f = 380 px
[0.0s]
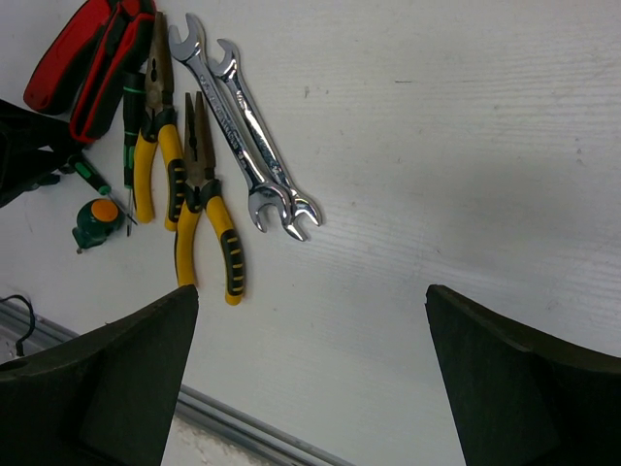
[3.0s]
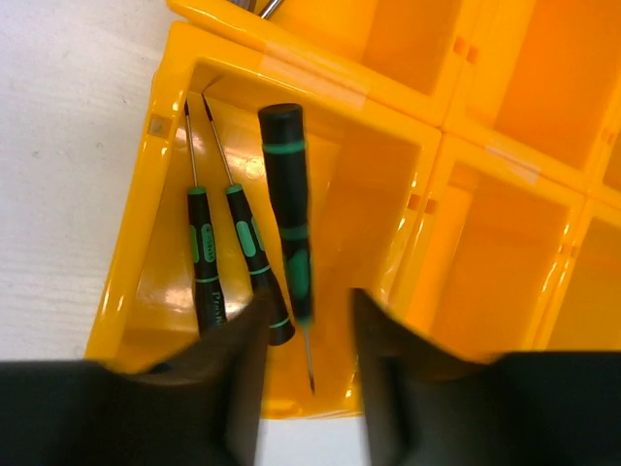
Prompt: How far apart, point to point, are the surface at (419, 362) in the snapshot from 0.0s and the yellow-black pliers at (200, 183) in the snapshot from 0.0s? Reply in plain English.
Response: They're about 198 mm apart.

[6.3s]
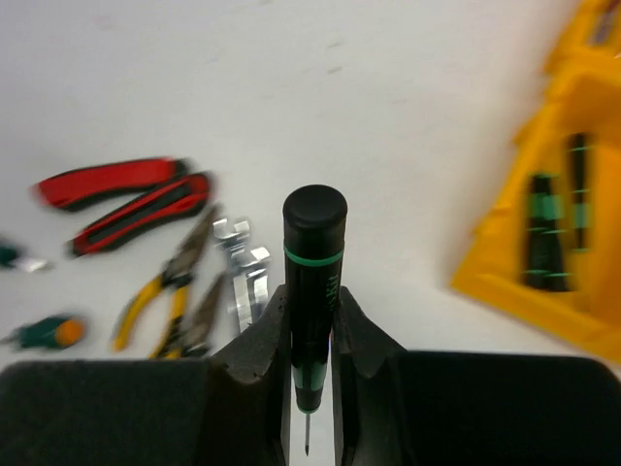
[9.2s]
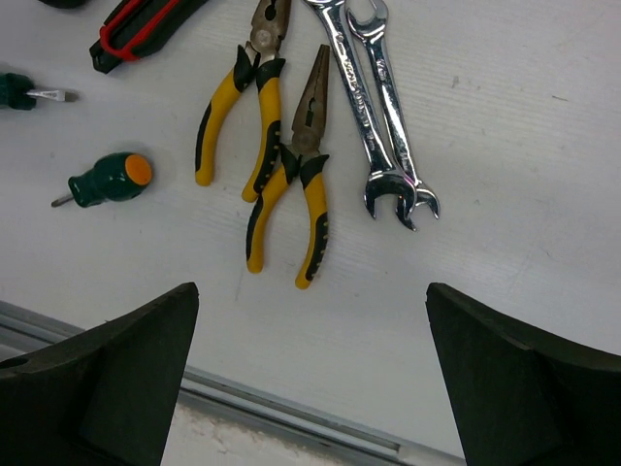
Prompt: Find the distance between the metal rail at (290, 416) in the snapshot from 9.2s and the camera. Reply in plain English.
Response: Somewhere near 320 mm.

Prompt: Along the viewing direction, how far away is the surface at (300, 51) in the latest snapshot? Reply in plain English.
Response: About 247 mm.

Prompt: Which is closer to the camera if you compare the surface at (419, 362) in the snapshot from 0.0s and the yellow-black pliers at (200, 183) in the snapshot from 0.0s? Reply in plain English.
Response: The surface at (419, 362) in the snapshot from 0.0s sits closer.

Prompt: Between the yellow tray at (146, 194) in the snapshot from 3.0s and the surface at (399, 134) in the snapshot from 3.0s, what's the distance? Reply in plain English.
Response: That's roughly 103 mm.

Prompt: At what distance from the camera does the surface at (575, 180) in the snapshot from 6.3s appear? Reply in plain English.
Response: Approximately 312 mm.

